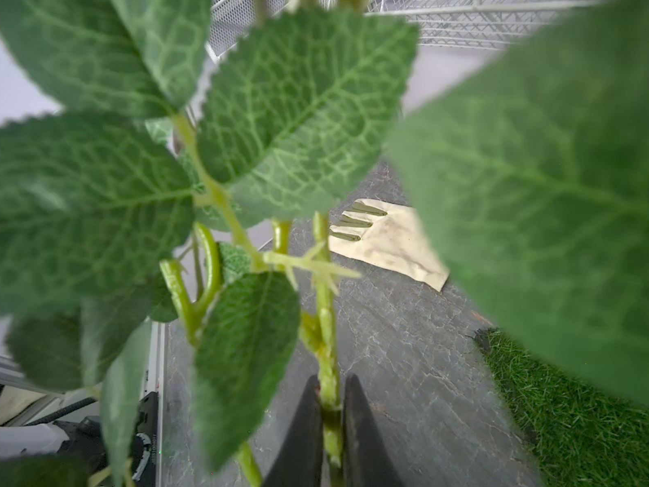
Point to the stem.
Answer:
(328, 338)

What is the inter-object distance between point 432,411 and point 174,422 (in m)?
0.44

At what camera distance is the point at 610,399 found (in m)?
0.25

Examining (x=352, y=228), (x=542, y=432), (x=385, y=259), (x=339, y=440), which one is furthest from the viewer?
(x=352, y=228)

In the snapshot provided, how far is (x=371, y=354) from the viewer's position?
392mm

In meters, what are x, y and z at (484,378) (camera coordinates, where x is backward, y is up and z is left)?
(-0.316, -0.144, -0.184)

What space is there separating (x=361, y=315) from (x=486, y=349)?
0.566ft

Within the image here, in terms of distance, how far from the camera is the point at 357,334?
1.376 feet

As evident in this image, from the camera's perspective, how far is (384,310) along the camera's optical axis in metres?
0.42

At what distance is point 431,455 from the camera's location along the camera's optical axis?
0.30 m

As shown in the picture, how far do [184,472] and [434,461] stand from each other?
1.236 ft

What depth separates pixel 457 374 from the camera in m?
0.33

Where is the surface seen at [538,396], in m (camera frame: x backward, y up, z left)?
(-0.280, -0.146, -0.219)

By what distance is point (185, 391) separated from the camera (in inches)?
20.44

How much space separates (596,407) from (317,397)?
323 millimetres

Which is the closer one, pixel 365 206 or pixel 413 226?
pixel 413 226

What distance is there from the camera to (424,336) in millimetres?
373

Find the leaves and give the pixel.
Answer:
(63, 201)
